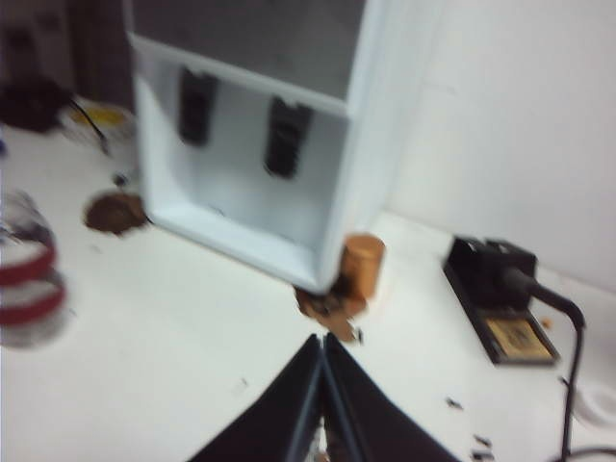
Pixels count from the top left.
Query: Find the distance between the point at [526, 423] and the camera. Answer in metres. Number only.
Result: 0.407
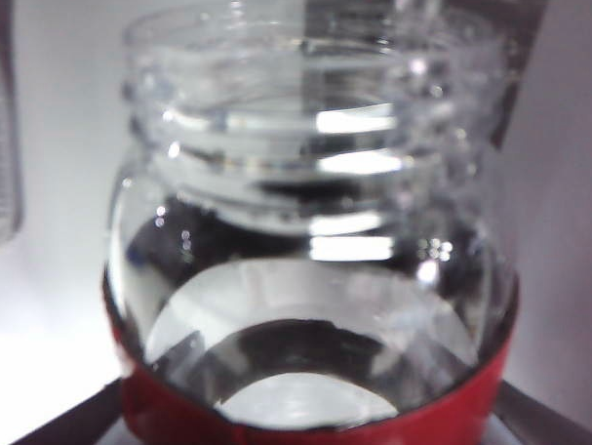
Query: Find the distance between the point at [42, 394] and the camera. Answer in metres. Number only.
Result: 0.215
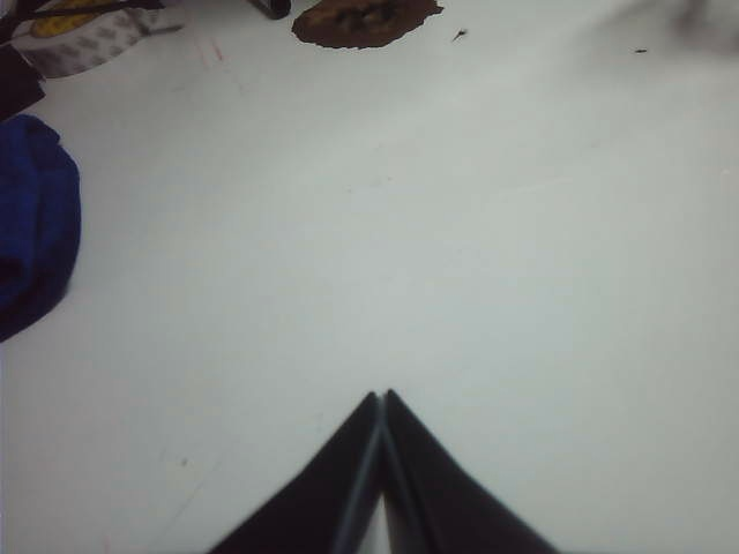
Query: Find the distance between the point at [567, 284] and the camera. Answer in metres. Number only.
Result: 0.191
